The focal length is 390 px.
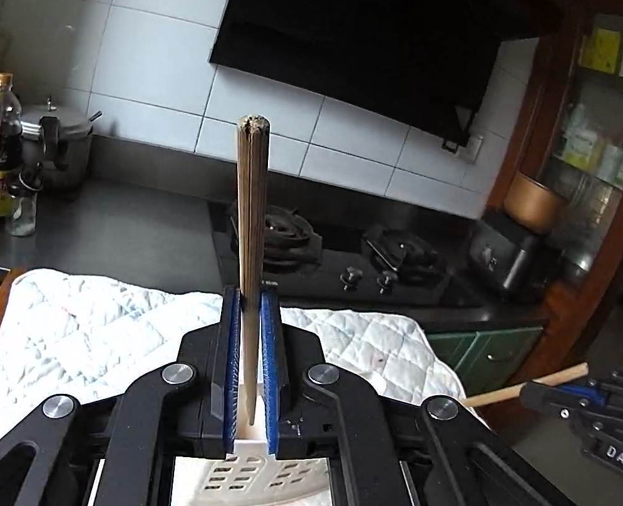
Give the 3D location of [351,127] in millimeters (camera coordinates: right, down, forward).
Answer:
(130, -381, 1144)

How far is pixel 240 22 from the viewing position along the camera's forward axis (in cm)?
82.1

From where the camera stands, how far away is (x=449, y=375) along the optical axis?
2.130 ft

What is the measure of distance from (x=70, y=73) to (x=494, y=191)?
156.4 centimetres

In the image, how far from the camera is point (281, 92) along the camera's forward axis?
1020mm

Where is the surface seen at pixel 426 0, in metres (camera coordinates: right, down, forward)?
(0.364, -0.705, 0.909)

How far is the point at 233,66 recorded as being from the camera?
2.901ft

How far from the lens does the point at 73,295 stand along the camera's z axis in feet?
1.619

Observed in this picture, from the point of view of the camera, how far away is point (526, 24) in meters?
0.891

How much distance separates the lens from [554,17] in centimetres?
82.0

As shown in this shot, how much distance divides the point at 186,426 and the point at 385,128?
122.2 centimetres

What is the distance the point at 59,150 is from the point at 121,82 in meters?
0.310

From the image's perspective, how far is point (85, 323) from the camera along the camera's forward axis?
0.461m

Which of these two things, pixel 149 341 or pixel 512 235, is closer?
pixel 149 341

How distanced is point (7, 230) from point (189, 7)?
0.711 m

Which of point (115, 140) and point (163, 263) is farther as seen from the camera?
point (115, 140)

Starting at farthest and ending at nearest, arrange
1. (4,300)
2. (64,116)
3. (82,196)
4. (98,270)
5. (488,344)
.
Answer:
1. (488,344)
2. (82,196)
3. (64,116)
4. (98,270)
5. (4,300)
